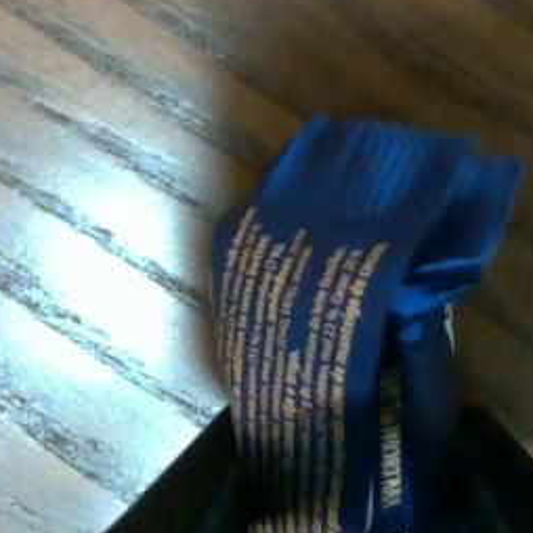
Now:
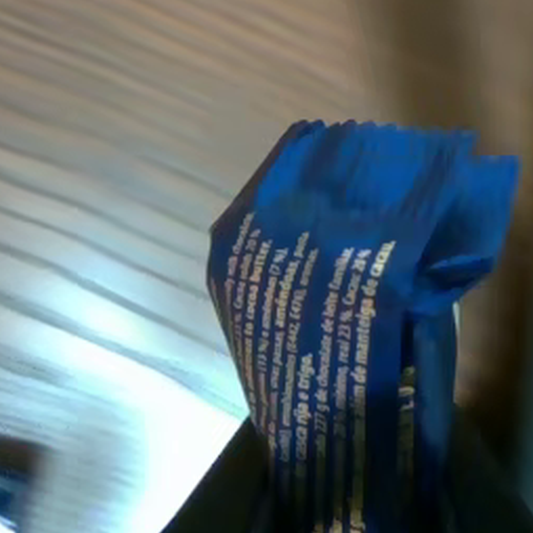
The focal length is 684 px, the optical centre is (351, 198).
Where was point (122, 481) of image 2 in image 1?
out of view
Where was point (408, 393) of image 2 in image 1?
on the gripper
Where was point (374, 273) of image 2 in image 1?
moved
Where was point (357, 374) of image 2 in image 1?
moved
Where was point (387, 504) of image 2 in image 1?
on the gripper
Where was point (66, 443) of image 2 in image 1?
out of view
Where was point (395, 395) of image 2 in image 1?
on the gripper
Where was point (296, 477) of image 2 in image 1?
on the gripper
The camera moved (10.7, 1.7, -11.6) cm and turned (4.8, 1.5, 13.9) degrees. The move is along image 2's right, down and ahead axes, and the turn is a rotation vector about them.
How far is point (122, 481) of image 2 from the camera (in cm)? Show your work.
Match in image 1: out of view, so can't triangulate
Depth ≈ 22.7 cm
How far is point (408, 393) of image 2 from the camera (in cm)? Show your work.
Match in image 1: it moves with the camera, so can't triangulate
Depth ≈ 6.5 cm
